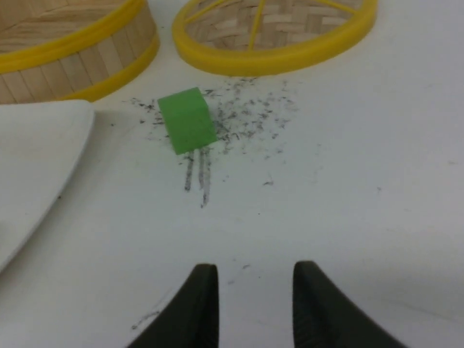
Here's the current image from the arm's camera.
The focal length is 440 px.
1. If the camera wanted to lean toward the basket at (27, 51), which way would it lean, left or right?
A. right
B. left
B
2. Would the basket at (27, 51) sit on the left once the photo is rotated through 180 degrees?
A. yes
B. no
B
